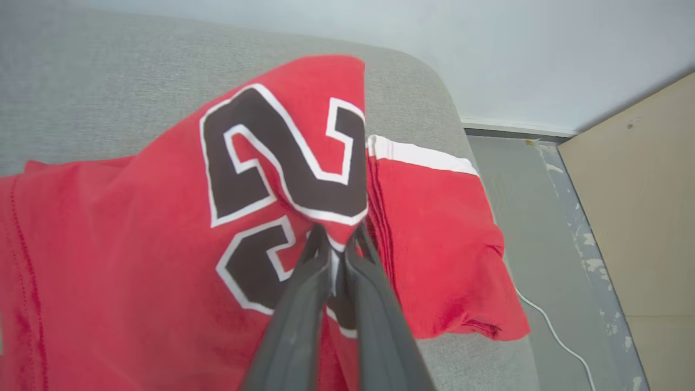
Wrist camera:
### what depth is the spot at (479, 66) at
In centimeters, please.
51.5

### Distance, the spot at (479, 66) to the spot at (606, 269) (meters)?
0.841

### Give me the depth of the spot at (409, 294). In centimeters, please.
17.3

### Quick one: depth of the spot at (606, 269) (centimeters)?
85.4

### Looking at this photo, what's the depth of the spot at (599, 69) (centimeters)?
55.7

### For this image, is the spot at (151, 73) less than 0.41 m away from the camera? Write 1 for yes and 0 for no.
1

